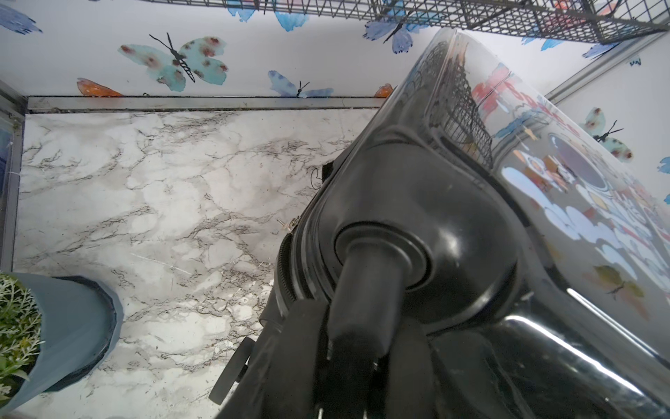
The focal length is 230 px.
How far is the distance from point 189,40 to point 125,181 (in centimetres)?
22.7

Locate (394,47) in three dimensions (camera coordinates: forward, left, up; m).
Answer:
(0.429, -0.105, 0.284)

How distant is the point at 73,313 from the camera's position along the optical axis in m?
0.253

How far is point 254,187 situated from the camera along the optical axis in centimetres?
41.9

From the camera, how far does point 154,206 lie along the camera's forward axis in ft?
1.230

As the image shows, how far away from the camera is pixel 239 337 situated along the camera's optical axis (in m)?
0.367

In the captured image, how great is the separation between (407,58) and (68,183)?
60.6cm

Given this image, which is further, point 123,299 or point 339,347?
point 123,299

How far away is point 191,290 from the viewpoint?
363mm

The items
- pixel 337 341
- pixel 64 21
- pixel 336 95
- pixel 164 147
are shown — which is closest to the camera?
pixel 337 341

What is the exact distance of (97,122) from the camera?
0.382 metres

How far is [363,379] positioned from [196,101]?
1.651 feet

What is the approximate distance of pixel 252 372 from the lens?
6.4 centimetres

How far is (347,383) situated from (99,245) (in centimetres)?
45.3

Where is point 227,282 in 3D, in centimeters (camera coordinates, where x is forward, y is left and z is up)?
(37.8, 17.7, -10.5)

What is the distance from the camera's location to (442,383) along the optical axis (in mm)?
61

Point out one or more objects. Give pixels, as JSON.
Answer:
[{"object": "black wheel stem", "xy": [369, 289]}]

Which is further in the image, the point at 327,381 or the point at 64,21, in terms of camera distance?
the point at 64,21
